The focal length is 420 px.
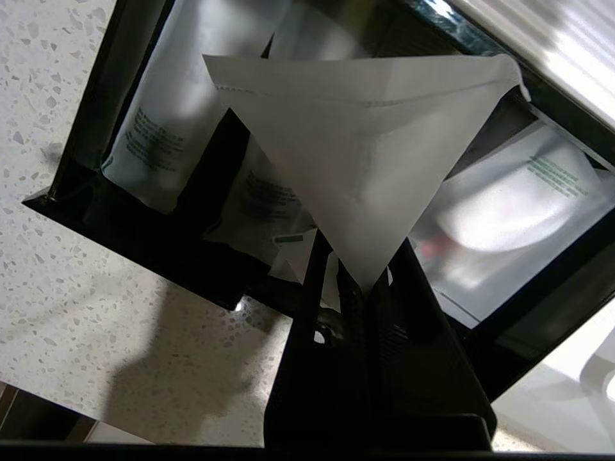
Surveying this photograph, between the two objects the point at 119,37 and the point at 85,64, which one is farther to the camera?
the point at 85,64

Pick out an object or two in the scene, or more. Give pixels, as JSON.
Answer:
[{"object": "flat translucent packet", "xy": [362, 141]}]

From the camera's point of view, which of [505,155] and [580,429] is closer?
[505,155]

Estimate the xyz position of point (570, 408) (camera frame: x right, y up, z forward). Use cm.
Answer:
(22.5, -15.2, 34.4)

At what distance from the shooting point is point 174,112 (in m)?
0.16

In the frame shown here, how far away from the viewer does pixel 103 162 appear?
176 mm

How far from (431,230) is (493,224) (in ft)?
0.09

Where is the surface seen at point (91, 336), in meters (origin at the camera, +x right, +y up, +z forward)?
(-0.122, -0.060, 0.239)

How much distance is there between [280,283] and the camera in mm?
186

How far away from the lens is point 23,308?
233 millimetres

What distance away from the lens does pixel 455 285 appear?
0.637 ft

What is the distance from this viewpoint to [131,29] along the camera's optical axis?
0.14 metres

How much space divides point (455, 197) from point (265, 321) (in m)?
0.12

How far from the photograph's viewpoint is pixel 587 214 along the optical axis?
16.5 cm

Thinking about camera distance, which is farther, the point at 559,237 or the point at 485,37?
the point at 559,237

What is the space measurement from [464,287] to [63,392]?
0.798 ft

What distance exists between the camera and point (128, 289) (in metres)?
0.23

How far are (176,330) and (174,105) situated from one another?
13.2 cm
